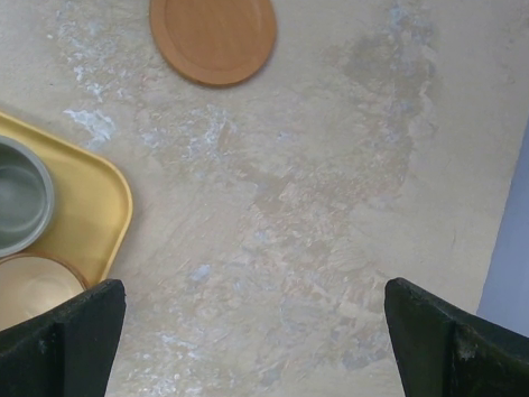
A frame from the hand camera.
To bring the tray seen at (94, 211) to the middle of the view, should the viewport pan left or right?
left
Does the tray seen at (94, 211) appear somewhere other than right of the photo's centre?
yes
